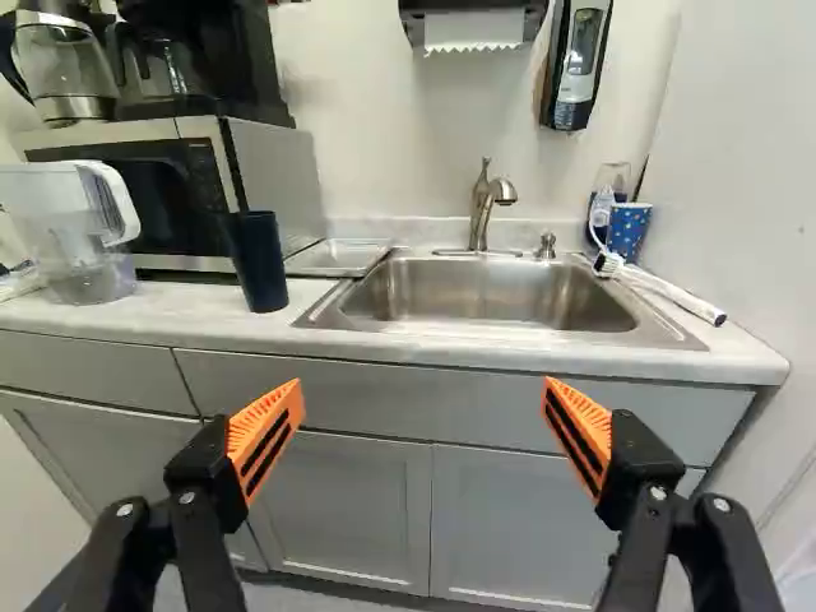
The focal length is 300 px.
the dark cup located at (250, 232) overall length = 16 cm.
grip width for the dark cup located at (250, 232) = 7 cm.
